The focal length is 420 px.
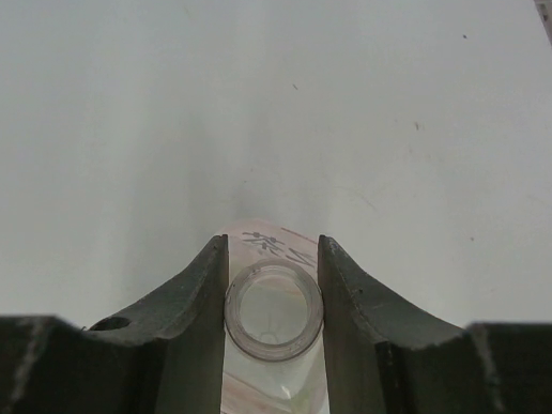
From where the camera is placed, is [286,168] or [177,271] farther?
[286,168]

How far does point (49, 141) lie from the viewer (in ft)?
1.457

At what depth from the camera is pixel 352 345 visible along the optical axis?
79mm

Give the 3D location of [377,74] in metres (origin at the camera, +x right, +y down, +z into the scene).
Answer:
(0.112, -0.148, 0.462)

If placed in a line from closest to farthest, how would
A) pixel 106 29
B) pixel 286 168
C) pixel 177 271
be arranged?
pixel 177 271 < pixel 286 168 < pixel 106 29

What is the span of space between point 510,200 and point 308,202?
19.8 centimetres

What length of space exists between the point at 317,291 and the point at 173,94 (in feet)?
1.240

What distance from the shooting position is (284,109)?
17.69 inches

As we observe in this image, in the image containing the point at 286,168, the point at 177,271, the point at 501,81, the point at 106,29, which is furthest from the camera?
the point at 106,29

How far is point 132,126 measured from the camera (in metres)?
0.447

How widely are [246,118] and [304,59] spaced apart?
0.328 ft

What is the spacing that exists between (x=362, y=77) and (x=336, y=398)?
1.357ft

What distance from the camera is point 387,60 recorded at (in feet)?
1.538

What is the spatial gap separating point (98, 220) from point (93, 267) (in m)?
0.047

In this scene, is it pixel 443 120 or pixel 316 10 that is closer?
pixel 443 120

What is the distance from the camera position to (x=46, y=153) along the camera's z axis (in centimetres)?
43.9

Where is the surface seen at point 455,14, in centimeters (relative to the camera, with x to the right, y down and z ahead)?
(21.4, -23.0, 49.0)

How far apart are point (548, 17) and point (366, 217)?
1.138 ft

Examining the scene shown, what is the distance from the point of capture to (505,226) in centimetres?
39.6

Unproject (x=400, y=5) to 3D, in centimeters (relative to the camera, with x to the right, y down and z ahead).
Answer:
(15.0, -24.3, 49.7)

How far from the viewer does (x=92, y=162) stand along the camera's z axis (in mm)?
433

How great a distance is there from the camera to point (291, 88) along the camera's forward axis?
0.459 metres
